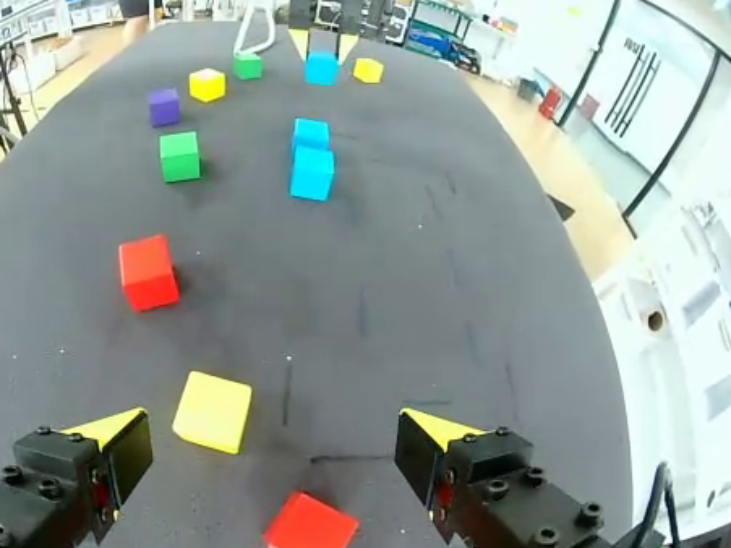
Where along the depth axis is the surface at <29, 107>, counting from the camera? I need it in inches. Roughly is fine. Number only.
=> 53
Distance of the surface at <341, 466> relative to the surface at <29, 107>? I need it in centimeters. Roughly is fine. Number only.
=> 297
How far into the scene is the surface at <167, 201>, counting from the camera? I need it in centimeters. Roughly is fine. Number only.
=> 23
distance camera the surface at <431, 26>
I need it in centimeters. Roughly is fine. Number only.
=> 334
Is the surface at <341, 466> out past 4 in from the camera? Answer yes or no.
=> Yes.
